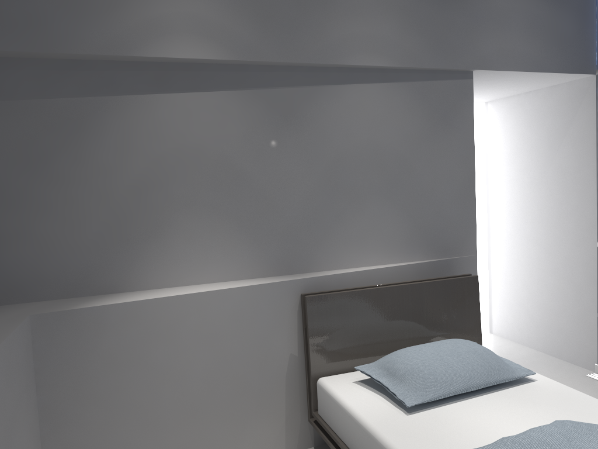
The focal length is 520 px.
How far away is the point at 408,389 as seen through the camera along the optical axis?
86.7 inches

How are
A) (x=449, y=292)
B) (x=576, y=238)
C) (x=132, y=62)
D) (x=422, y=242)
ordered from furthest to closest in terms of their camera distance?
(x=576, y=238) > (x=422, y=242) > (x=449, y=292) > (x=132, y=62)

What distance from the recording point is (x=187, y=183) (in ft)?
8.44

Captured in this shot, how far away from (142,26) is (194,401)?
5.77ft

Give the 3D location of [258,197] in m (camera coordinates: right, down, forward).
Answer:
(-0.21, -0.14, 2.69)

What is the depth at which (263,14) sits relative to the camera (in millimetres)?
2573

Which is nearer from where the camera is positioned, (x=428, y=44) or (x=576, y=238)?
(x=428, y=44)

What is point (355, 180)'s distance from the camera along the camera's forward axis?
2.87 metres

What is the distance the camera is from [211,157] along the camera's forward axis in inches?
102

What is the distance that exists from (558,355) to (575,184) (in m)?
1.27

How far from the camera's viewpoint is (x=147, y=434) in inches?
92.5

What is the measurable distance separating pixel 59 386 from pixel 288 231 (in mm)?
1285

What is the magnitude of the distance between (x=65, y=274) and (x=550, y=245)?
10.8 feet

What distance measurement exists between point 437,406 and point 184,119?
1.76 m

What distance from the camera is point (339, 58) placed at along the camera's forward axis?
2732 mm

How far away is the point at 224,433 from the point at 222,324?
54 centimetres

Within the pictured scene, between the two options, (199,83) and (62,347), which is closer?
(62,347)

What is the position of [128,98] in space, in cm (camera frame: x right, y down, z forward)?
(-81, -60, 246)

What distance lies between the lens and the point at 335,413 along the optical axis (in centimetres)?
234

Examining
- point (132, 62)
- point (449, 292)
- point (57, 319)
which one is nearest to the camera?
point (57, 319)

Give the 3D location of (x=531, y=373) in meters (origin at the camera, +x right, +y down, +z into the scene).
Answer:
(1.07, 0.69, 2.38)

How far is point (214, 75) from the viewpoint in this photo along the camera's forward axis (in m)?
2.58

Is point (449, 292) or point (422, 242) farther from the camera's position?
point (422, 242)
